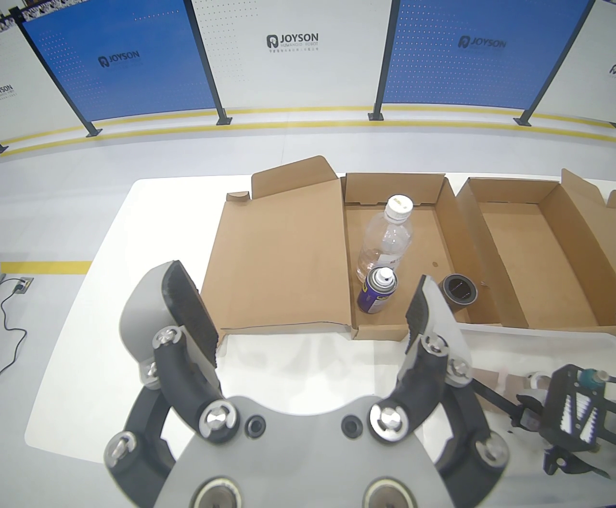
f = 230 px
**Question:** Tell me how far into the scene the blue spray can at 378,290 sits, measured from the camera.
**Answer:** 31.6 centimetres or so.

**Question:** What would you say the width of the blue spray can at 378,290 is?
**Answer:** Maybe 4.0 centimetres.

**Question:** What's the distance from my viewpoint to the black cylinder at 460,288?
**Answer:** Looks like 34.9 centimetres.

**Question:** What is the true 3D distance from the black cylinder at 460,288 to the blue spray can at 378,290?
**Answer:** Close to 14.4 centimetres.

